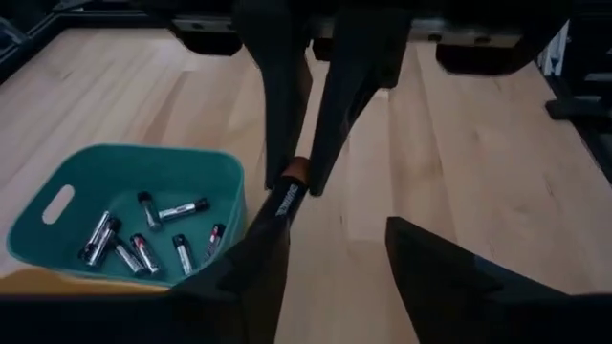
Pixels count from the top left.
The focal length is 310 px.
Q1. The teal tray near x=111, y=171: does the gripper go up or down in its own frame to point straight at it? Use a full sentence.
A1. In gripper coordinates, the vertical direction toward the teal tray near x=111, y=171 is down.

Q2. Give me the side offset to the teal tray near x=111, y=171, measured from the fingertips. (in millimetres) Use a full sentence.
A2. The off-center distance of the teal tray near x=111, y=171 from the gripper centerline is 186 mm left.

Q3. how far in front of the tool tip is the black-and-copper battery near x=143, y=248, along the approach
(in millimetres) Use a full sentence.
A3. Only counting the approach direction, the black-and-copper battery near x=143, y=248 is forward of the fingertip plane by 119 mm.

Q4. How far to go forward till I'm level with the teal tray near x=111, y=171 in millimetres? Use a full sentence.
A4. Along the gripper's pointing direction, the teal tray near x=111, y=171 lies ahead of the fingertips by 160 mm.

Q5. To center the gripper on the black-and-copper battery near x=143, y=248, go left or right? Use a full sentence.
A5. To bring the tool in line with the black-and-copper battery near x=143, y=248, nudge it left.

